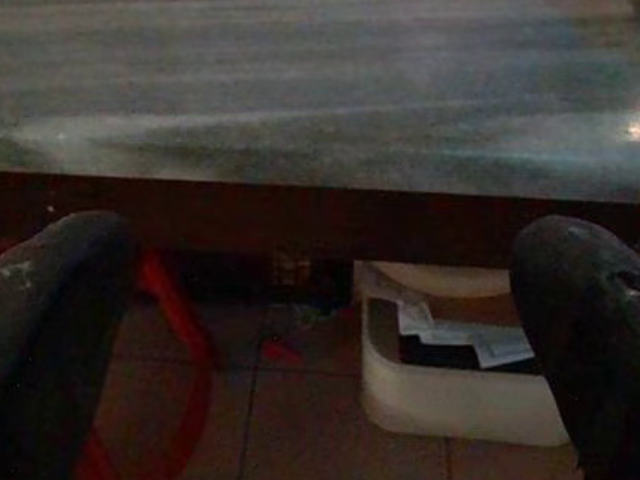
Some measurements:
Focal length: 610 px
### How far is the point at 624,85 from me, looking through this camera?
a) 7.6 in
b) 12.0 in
a

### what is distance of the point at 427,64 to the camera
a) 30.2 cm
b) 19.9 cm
b

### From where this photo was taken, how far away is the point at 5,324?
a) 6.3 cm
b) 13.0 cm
a

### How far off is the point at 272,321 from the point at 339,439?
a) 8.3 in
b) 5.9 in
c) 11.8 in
a

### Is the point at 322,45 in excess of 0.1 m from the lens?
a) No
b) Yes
b

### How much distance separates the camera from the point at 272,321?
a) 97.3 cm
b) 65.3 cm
a

